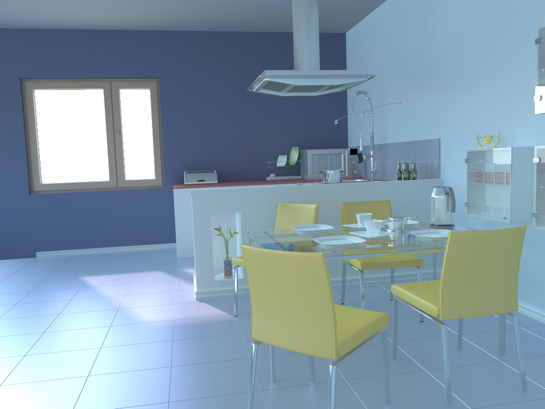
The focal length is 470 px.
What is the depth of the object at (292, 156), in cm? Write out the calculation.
Opposite edges: (293, 147), (293, 165)
Physical size ≈ 21.5 cm
Apparent size = 165 - 147 = 18 px
Depth = focal length × physical size / apparent size = 470 × 21.5 / 18 = 561.4 cm
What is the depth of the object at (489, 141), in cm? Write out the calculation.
Opposite edges: (475, 138), (499, 136)
Physical size ≈ 15.7 cm
Apparent size = √((499 - 475)² + (138 - 136)²) = 24 px
Depth = focal length × physical size / apparent size = 470 × 15.7 / 24 = 307.5 cm
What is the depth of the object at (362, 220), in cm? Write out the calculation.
Opposite edges: (355, 214), (372, 214)
Physical size ≈ 9.2 cm
Apparent size = 372 - 355 = 17 px
Depth = focal length × physical size / apparent size = 470 × 9.2 / 17 = 254.4 cm
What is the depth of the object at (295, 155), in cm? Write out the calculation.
Opposite edges: (295, 146), (294, 164)
Physical size ≈ 21.4 cm
Apparent size = √((295 - 294)² + (164 - 146)²) = 18 px
Depth = focal length × physical size / apparent size = 470 × 21.4 / 18 = 558.8 cm
